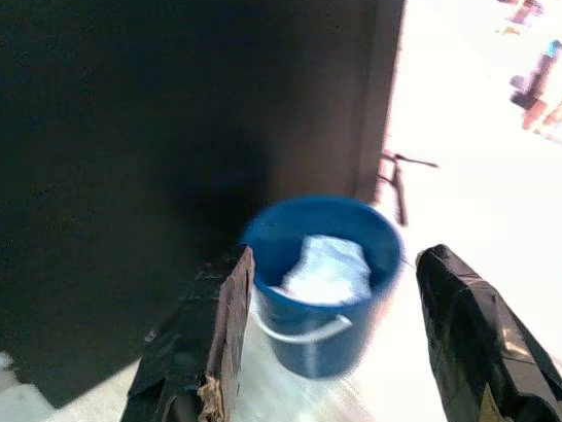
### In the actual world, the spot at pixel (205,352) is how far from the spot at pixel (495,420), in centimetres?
4.7 centimetres

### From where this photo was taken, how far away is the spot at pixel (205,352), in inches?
2.7 inches

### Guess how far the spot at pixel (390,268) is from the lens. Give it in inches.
29.8 inches

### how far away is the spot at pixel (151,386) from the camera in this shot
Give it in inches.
2.6 inches

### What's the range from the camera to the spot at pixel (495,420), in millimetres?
65 millimetres

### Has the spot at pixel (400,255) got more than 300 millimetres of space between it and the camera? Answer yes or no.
yes

